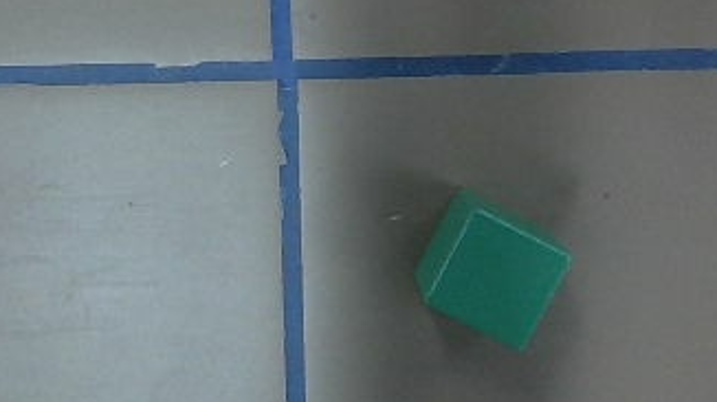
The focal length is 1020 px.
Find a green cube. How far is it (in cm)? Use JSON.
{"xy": [489, 273], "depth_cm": 44.9}
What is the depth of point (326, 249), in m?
0.503
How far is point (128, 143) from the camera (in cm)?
50.1
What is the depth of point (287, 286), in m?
0.505
